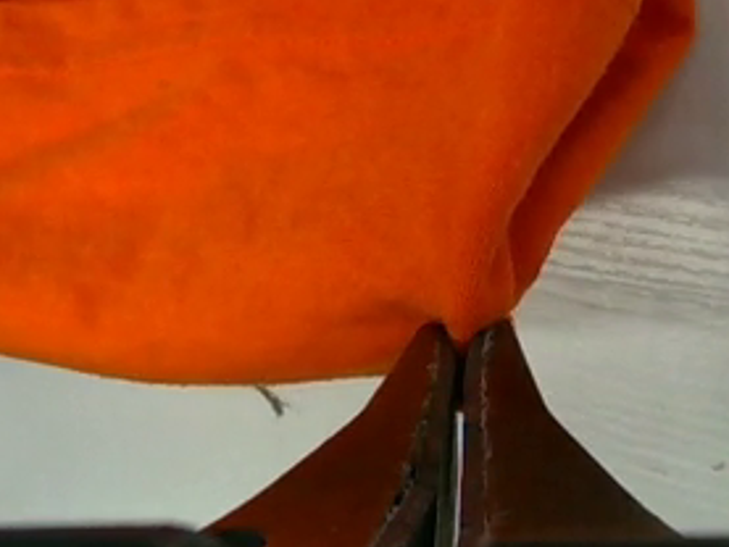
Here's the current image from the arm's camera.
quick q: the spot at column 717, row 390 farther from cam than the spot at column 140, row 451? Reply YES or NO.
NO
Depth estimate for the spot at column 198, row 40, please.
Roughly 22.2 cm from the viewpoint.
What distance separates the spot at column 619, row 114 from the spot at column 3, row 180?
That's roughly 12.9 cm.
